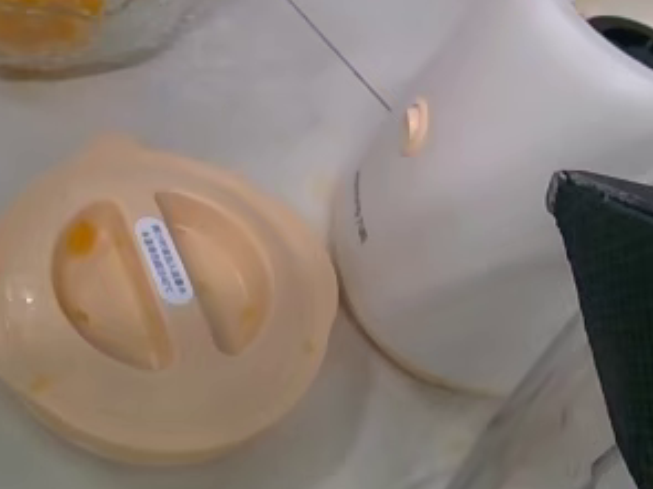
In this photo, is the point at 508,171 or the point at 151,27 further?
the point at 151,27

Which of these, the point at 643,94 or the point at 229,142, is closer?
the point at 643,94

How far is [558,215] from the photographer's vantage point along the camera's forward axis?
0.356 feet

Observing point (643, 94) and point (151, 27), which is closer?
point (643, 94)

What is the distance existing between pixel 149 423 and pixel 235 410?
0.029 metres

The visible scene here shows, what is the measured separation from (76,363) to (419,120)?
144 millimetres

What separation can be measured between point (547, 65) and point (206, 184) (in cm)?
14.1

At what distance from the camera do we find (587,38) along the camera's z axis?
0.864ft

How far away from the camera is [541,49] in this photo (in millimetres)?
270

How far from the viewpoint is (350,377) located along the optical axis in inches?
13.35

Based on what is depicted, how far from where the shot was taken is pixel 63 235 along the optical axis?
0.310 meters

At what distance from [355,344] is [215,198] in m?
0.078

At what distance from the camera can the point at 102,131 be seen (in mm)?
370

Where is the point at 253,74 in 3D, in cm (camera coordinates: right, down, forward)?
(-3.5, -8.4, 42.7)

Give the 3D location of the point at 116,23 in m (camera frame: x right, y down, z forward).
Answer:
(-0.092, -0.098, 0.372)

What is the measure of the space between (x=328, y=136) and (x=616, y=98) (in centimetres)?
17.8

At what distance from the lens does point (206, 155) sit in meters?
0.384

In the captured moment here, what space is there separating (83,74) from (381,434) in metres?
0.202

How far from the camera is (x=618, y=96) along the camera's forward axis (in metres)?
0.261

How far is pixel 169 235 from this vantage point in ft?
1.053

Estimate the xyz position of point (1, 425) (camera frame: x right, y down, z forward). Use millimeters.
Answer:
(-105, 59, 280)
